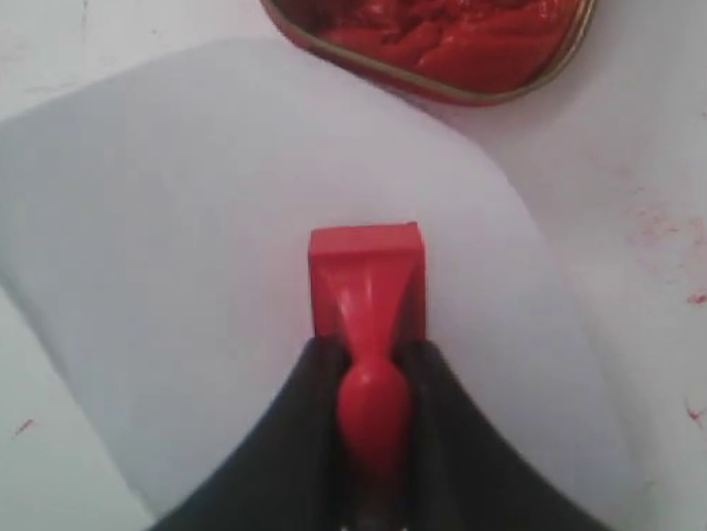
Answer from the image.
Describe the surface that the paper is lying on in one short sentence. The paper is lying on a white surface with some reddish marks on it.
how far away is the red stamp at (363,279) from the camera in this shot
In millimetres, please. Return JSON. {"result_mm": 113}
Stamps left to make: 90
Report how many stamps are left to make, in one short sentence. There are 90 stamps left to make.
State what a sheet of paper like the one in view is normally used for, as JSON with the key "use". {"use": "writing, drawing or printing on"}
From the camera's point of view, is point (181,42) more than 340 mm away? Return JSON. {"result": false}
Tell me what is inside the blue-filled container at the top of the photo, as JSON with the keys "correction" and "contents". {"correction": "the container's filling is red, not blue", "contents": "a red material with an uneven surface"}
